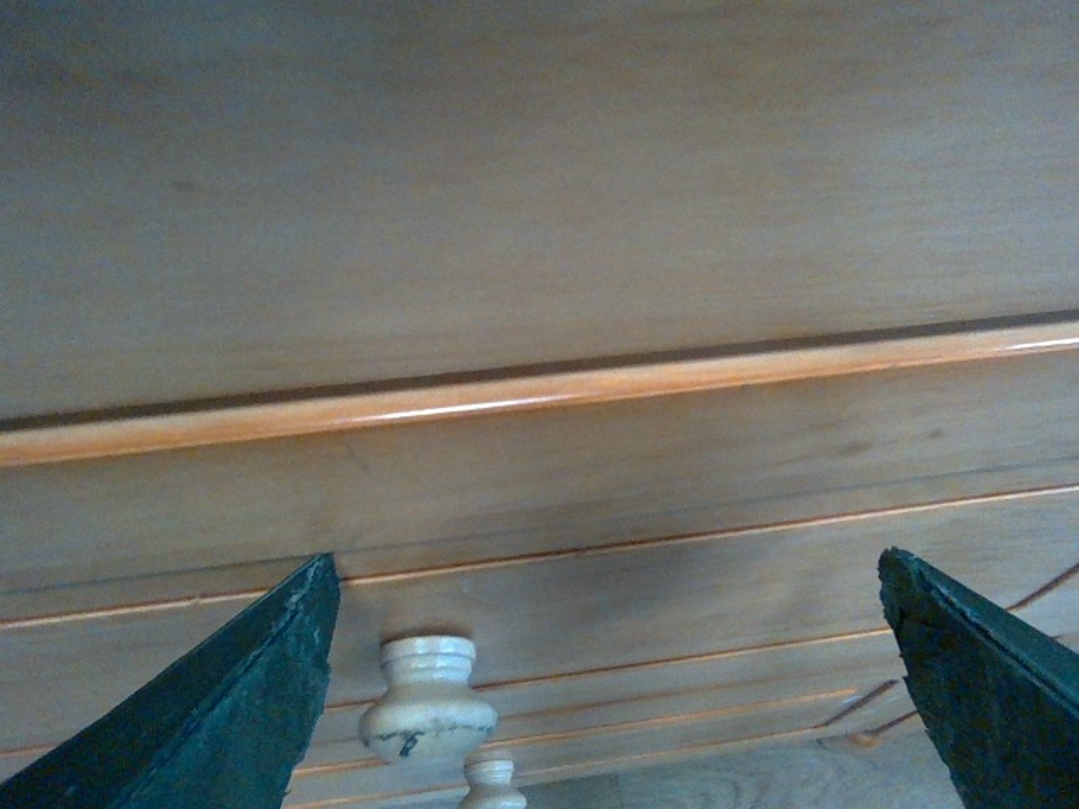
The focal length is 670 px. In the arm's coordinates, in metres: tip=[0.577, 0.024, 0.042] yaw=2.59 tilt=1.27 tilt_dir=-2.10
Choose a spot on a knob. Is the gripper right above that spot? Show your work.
Knob: pixel (425, 695)
Spot straight below the gripper: (593, 563)
Error right in the picture ≈ -0.028 m
Error up in the picture ≈ -0.010 m
Picture right, in the arm's axes = (cos(yaw), sin(yaw)) = (cos(2.59), sin(2.59)) = (-0.852, 0.524)
Picture up, in the arm's axes = (-sin(yaw), cos(yaw)) = (-0.524, -0.852)
Move = error right × picture right + error up × picture up = -0.028 × (-0.852, 0.524) + (-0.010) × (-0.524, -0.852) = (0.029, -0.006) m
Goal = tip + move = (0.577, 0.024) + (0.029, -0.006) = (0.606, 0.018) m
Distance to move = √(0.029² + (-0.006)²) = 0.030 m
Lined up (within 0.02 m)? 0.030 ≥ 0.02, so no
